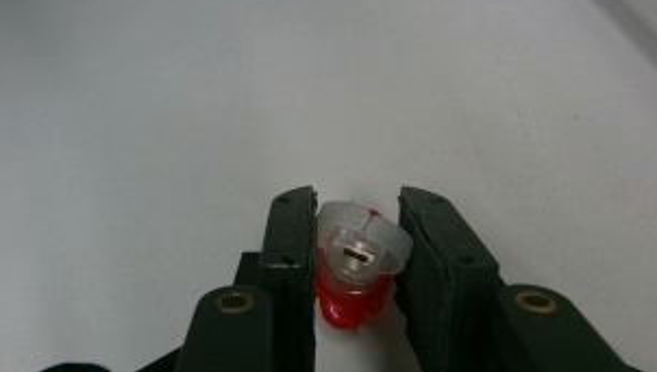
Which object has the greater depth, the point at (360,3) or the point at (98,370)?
the point at (360,3)
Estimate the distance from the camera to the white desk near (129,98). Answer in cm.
roughly 15.2 centimetres
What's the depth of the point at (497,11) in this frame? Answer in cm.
roughly 16.0 centimetres
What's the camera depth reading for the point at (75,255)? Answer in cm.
roughly 12.7 centimetres
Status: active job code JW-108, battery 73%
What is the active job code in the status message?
The active job code is JW-108.
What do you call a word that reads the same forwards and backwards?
A word that reads the same in both directions is called a palindrome.
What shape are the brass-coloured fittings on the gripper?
Round rings
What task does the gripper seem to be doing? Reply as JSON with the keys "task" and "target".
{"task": "grasping or releasing a small object", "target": "clear and red object"}
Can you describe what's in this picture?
A dark two-fingered gripper is positioned around a small clear and red object on a plain, pale surface.
